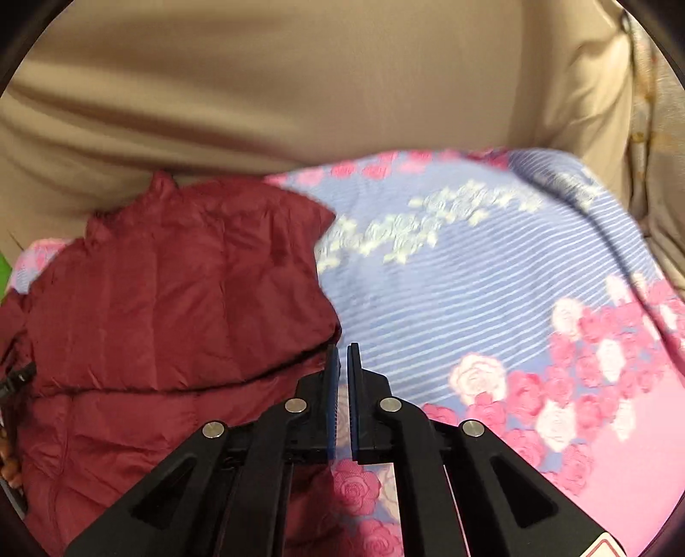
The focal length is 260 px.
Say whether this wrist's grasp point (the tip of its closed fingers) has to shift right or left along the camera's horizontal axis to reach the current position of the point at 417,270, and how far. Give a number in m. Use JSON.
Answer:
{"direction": "right", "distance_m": 0.058}

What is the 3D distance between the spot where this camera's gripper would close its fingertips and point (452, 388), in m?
0.07

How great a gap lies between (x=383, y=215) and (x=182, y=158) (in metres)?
0.26

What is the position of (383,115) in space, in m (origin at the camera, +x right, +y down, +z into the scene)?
(0.059, -0.228, 0.287)

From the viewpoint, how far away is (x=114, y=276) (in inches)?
6.48

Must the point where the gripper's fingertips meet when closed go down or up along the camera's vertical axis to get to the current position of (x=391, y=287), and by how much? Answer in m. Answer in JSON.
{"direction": "up", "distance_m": 0.038}

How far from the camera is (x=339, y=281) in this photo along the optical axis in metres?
0.19

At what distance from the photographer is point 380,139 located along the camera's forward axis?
31.2 cm

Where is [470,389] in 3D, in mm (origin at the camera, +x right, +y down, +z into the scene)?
(79, 60, 134)

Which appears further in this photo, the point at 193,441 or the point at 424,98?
the point at 424,98

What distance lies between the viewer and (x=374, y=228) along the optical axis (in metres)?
0.22

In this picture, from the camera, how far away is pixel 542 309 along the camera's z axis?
156 millimetres

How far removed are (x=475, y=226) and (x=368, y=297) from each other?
12.5 cm

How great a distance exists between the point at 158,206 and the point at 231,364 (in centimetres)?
20.0

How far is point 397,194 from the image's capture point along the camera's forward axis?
0.25 metres

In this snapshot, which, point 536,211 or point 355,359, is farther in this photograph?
point 536,211

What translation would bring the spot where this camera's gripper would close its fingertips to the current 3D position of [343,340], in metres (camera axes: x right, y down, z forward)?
(0.002, -0.004, 0.035)

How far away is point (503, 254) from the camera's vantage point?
0.19m

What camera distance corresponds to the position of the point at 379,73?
24.0 centimetres

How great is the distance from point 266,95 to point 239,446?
32.7 centimetres

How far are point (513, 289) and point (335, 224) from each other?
0.524ft

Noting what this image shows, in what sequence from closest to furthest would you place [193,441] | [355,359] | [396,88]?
[193,441] → [355,359] → [396,88]

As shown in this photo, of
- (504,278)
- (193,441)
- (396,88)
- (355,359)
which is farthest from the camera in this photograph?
(396,88)

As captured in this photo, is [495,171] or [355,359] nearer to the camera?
[355,359]

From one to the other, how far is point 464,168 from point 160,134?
0.37 meters

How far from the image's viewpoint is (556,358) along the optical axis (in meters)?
0.13

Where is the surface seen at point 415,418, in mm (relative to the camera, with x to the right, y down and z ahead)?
(23, 39, 71)
